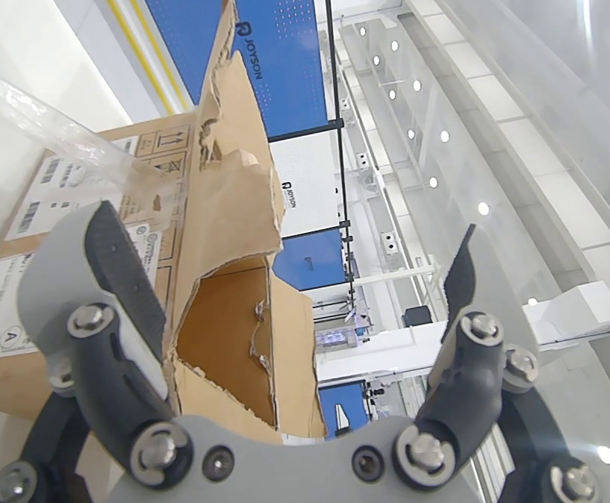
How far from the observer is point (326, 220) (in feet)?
12.793

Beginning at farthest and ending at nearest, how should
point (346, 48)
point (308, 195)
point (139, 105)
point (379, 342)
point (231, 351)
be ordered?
point (346, 48)
point (379, 342)
point (308, 195)
point (139, 105)
point (231, 351)

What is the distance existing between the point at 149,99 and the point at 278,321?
1971 millimetres

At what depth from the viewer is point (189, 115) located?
32.6 cm

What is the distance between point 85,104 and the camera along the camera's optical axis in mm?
409

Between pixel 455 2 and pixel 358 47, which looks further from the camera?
pixel 358 47

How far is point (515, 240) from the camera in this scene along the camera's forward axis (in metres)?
5.720

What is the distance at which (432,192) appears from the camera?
7.180m

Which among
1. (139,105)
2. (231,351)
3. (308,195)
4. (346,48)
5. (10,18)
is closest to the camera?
(10,18)

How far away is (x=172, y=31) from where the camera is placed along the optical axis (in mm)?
1936

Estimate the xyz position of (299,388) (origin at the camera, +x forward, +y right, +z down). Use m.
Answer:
(0.557, -0.009, 0.205)

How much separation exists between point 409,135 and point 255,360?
26.050 ft

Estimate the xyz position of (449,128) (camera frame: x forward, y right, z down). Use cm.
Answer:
(665.5, 275.5, -234.3)

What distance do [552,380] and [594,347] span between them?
832 mm

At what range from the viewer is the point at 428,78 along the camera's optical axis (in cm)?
690.4

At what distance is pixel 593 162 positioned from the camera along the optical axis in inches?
191.80

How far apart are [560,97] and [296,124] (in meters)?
4.757

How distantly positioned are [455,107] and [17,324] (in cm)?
747.4

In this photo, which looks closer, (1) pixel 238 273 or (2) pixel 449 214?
(1) pixel 238 273

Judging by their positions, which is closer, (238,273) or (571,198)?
(238,273)

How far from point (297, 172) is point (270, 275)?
2.682m

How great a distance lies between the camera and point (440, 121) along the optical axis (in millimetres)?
6802

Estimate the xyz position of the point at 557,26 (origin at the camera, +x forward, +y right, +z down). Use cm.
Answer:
(485.0, 374.5, -331.2)
